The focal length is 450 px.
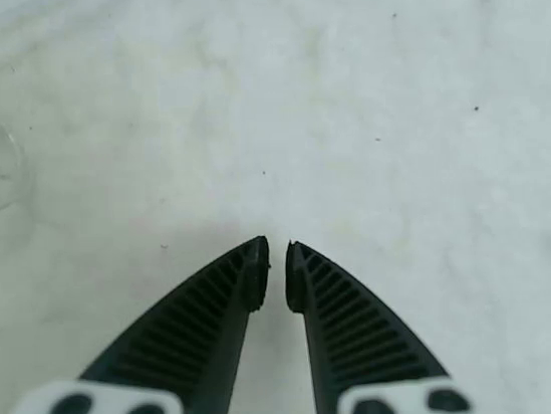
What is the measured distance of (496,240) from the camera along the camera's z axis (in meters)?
0.159

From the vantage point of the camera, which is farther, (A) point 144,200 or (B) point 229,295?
(A) point 144,200

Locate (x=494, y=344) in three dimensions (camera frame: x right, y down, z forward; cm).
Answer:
(7.6, 4.8, 15.5)

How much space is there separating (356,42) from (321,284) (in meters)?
0.101

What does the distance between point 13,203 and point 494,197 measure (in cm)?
17.4

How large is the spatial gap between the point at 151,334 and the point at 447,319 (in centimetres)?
10.5

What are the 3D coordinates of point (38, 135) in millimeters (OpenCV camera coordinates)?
(-87, -26, 172)

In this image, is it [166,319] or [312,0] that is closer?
[166,319]

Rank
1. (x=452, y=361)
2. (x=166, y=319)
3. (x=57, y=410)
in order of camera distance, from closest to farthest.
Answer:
(x=57, y=410), (x=166, y=319), (x=452, y=361)

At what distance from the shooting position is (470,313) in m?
0.157

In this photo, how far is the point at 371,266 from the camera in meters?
0.161

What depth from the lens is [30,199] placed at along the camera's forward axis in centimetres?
16.9

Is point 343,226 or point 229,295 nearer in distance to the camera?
point 229,295

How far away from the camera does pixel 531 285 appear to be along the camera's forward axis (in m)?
0.156

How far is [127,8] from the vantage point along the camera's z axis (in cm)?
17.5

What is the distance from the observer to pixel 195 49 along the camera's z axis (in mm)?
173

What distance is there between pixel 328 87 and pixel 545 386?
130 mm

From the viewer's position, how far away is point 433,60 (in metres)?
0.169

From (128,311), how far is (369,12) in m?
0.142

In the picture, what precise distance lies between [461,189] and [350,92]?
0.054 m

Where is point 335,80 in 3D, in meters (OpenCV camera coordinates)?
(0.023, -0.048, 0.170)

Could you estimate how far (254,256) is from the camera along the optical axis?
12.9 centimetres

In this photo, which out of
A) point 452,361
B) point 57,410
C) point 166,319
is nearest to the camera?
point 57,410
